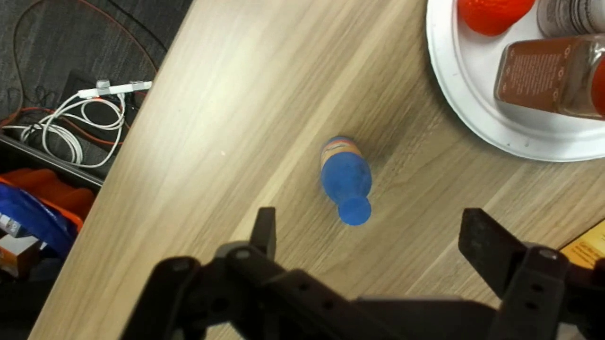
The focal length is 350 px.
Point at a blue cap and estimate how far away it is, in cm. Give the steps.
Position in the image: (353, 207)
Endpoints: (340, 216), (370, 206)
Apparent size = sqrt((370 - 340)^2 + (216 - 206)^2) = 32 px
Real size: about 1.6 cm
Depth = focal length * real size / apparent size = 350 * 1.6 / 32 = 17.5 cm
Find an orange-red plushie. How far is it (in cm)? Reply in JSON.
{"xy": [490, 15], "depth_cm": 21.7}
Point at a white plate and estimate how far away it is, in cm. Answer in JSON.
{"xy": [540, 136], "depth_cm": 25.6}
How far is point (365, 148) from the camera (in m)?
0.281
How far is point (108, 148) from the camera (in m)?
1.418
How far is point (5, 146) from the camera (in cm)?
135.8
